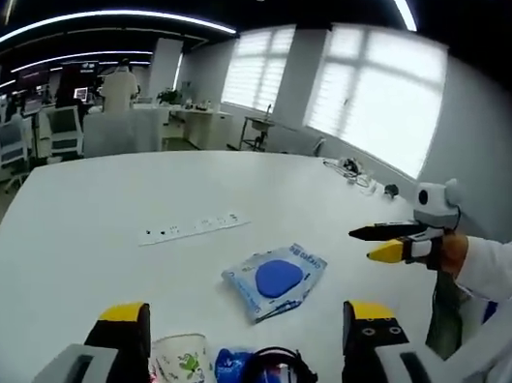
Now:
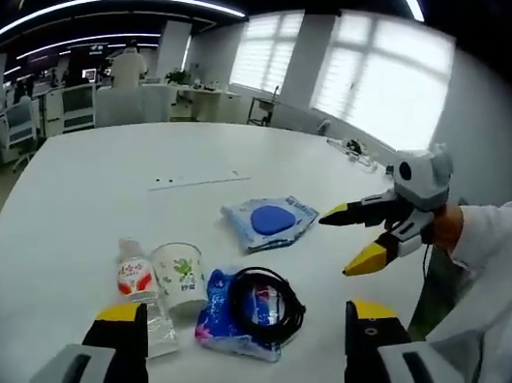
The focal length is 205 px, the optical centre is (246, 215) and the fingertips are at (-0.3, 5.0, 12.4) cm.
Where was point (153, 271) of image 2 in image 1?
[157, 364]
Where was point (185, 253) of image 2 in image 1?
[189, 346]
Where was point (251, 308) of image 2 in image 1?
out of view
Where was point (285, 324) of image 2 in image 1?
out of view
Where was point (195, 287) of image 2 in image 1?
out of view
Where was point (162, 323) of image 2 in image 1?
out of view
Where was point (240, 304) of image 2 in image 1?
out of view
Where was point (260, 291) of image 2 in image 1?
[272, 369]
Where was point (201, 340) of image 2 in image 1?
out of view
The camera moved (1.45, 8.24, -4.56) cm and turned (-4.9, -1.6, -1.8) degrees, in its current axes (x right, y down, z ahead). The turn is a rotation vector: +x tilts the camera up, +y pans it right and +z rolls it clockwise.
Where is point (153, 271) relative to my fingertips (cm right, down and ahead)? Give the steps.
In image 1: (157, 364)
Lens distortion: too large to triangulate
Estimated depth ≈ 23.2 cm
Right of the camera ≈ -11.7 cm
Down from the camera ≈ 7.0 cm
From the fingertips = (right, down, depth) − fingertips = (-11.7, 7.0, 23.2) − (-0.3, 5.0, 12.4) = (-11.4, 2.0, 10.8) cm
Would the fingertips close on that exact spot? no
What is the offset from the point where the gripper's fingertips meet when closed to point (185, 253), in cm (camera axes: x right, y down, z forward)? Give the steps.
In image 1: (189, 346)
Lens distortion: too large to triangulate
Estimated depth ≈ 25.1 cm
Right of the camera ≈ -7.8 cm
Down from the camera ≈ 4.9 cm
From the fingertips = (right, down, depth) − fingertips = (-7.8, 4.9, 25.1) − (-0.3, 5.0, 12.4) = (-7.5, -0.1, 12.7) cm
Would the fingertips close on that exact spot? no
